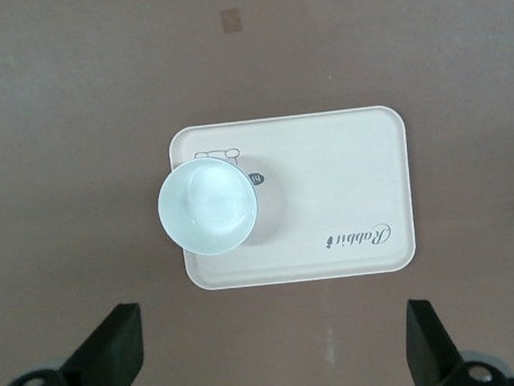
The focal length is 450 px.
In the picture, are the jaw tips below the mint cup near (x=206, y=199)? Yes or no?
Yes.
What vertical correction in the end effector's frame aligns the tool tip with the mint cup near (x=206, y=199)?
Down 5.0cm.
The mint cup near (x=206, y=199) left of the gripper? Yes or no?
Yes.
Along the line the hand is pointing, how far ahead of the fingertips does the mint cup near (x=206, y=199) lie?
40.9cm.
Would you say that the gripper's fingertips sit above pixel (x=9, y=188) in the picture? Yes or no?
No.
